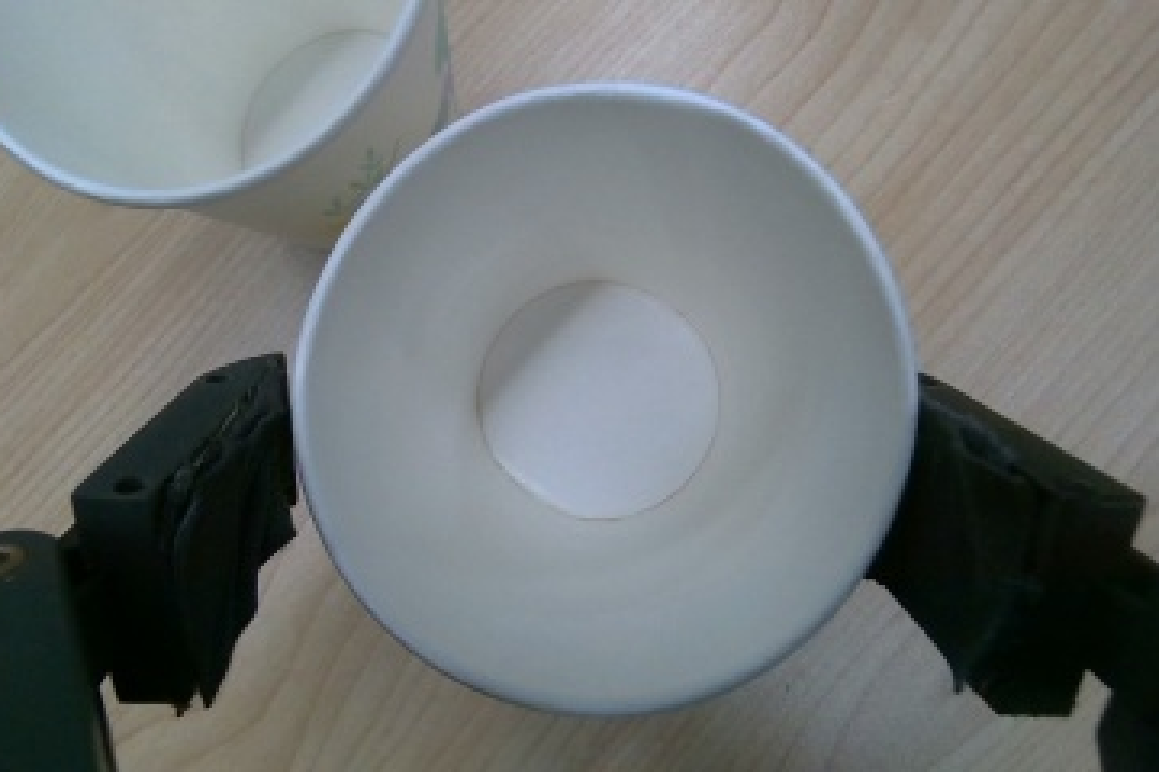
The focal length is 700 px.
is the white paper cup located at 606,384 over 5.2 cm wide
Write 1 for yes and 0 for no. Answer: 1
